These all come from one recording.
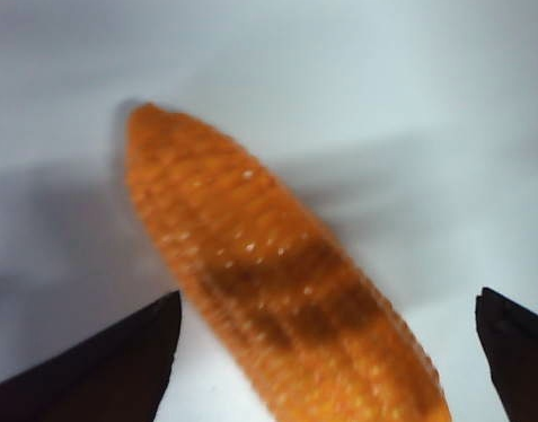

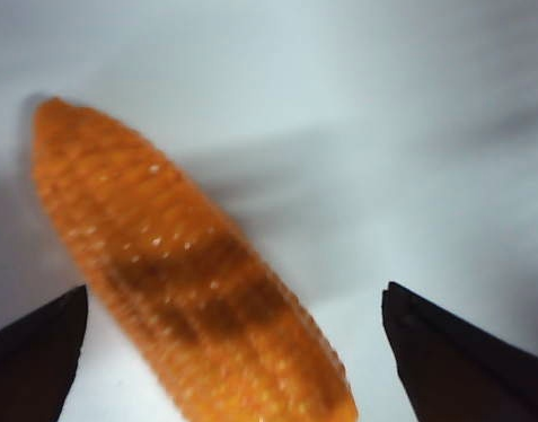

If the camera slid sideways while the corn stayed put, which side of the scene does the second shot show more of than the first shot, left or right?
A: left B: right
B
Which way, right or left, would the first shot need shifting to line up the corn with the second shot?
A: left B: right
A
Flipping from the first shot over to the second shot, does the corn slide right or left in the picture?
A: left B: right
A
